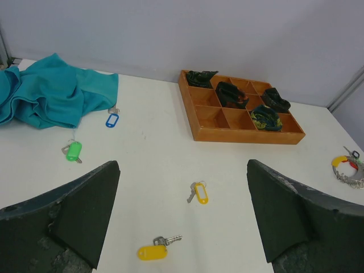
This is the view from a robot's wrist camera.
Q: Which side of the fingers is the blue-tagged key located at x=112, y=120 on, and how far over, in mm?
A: 174 mm left, roughly.
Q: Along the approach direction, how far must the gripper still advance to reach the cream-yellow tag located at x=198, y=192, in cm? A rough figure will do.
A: I'd say 13 cm.
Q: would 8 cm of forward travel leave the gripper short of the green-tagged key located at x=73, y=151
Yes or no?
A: Yes.
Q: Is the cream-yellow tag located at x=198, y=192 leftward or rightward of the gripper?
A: That's right.
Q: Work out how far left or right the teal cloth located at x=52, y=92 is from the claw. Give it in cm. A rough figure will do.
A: Around 28 cm left.
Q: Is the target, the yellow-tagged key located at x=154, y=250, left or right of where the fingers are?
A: Left!
